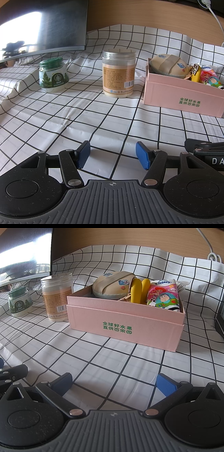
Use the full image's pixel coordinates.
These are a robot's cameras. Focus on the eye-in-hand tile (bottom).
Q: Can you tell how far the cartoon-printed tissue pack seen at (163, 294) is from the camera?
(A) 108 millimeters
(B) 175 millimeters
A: B
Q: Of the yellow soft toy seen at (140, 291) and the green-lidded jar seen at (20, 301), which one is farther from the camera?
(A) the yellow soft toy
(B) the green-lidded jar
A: B
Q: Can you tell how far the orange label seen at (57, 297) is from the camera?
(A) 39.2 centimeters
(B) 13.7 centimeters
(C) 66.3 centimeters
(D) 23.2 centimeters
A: D
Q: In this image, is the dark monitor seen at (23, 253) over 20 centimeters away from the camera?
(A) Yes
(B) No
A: A
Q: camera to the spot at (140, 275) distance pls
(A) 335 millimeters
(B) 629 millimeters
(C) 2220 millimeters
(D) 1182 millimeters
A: A
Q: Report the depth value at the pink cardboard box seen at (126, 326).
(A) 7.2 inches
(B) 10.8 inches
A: A
